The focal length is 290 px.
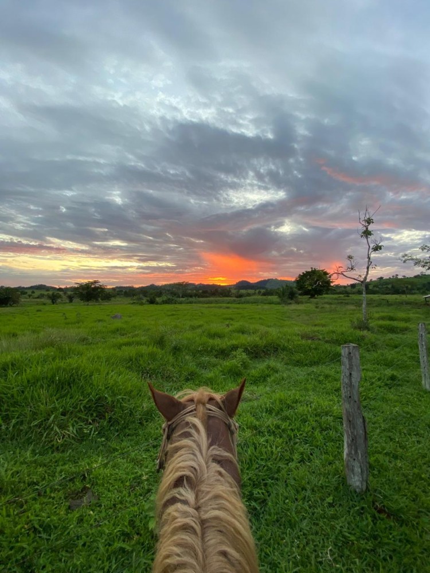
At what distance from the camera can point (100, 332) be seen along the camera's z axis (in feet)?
39.3

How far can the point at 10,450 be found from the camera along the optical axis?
12.6 ft

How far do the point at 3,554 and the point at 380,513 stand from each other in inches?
138

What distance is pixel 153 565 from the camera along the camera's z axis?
995mm

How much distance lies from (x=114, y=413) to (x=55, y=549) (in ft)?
6.93

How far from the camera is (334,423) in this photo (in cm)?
455

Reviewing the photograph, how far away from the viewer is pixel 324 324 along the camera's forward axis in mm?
14992

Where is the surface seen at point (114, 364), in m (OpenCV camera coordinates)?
(-2.21, 1.71, 6.43)

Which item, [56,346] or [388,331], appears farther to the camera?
[388,331]

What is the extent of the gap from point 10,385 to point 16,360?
0.93 metres

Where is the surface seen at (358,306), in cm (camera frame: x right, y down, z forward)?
(1254, 178, 2550)

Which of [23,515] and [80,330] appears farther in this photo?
[80,330]

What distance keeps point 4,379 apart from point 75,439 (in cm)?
177

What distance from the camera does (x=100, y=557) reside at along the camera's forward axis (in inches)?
101

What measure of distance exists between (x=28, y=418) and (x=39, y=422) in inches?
7.2

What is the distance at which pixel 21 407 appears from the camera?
436 cm

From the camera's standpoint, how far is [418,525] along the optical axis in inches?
110

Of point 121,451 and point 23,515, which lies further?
point 121,451

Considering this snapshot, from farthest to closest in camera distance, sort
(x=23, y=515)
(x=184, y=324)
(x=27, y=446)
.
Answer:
1. (x=184, y=324)
2. (x=27, y=446)
3. (x=23, y=515)

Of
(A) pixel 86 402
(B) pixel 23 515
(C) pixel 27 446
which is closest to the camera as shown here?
(B) pixel 23 515

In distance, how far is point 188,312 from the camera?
22062mm

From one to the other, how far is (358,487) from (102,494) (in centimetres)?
279

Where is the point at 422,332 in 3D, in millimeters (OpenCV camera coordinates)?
(4384, 964, 6176)
